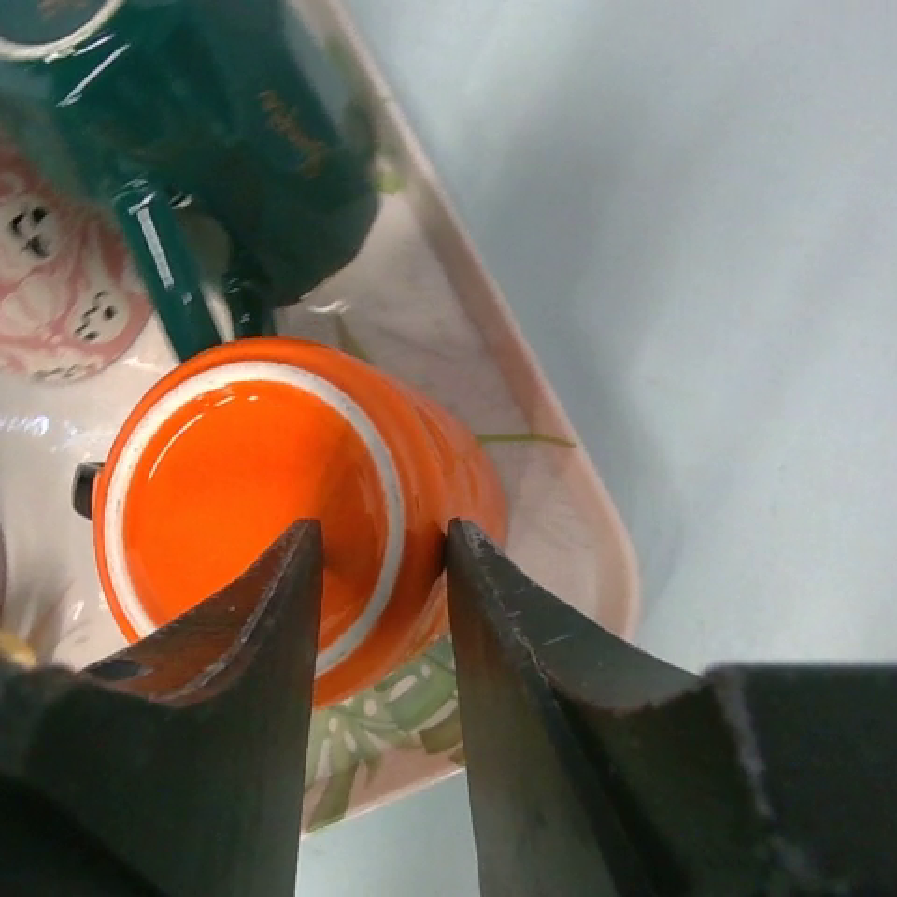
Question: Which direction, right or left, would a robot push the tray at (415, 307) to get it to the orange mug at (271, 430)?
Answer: Left

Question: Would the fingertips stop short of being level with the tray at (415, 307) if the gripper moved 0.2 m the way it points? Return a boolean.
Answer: False

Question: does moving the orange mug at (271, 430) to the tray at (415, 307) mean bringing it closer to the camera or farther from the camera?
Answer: Farther

